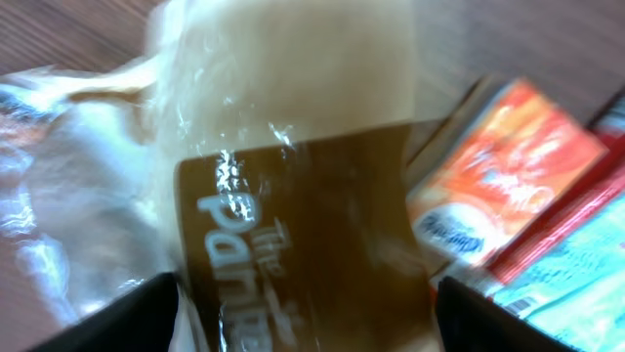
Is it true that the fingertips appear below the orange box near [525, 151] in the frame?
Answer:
Yes
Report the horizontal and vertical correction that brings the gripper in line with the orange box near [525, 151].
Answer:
0.089 metres right; 0.026 metres up
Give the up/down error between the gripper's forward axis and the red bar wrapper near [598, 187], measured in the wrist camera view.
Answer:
0.012 metres up
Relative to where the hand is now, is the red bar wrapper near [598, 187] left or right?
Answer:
Right
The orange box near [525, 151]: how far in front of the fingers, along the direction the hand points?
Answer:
0.051 metres
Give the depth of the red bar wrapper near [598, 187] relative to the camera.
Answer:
0.132 metres
